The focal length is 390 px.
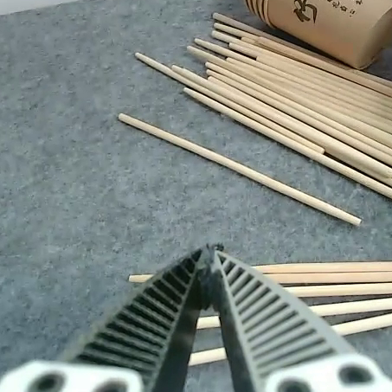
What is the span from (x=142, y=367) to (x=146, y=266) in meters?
0.155

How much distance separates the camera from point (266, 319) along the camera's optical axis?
0.095 metres

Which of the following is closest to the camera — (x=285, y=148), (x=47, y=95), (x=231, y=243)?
(x=231, y=243)

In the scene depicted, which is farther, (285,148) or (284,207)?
(285,148)

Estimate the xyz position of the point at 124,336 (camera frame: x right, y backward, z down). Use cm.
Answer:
(-1.6, -9.2, 3.2)

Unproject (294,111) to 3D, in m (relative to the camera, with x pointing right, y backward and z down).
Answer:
(0.072, -0.281, -0.062)

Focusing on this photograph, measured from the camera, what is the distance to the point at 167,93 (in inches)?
12.77

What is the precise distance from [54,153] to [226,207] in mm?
143

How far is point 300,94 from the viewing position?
0.291 metres

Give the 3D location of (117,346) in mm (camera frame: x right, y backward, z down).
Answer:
(-17, -89, 33)

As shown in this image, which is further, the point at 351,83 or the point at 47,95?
the point at 47,95

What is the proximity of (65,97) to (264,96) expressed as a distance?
0.169 metres

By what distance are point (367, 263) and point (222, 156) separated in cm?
12.0

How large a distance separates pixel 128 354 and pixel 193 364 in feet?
0.400

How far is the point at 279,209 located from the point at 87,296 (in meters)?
0.125

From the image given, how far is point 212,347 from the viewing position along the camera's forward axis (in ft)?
0.669

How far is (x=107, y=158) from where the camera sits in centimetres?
29.3

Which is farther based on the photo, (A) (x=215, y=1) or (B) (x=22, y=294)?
(A) (x=215, y=1)

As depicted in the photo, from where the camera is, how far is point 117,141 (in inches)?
11.85

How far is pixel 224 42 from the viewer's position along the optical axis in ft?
1.154

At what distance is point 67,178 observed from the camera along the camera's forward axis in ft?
0.946

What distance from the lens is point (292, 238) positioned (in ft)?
0.753

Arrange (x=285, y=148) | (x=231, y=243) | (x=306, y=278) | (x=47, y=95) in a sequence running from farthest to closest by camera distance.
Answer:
(x=47, y=95), (x=285, y=148), (x=231, y=243), (x=306, y=278)
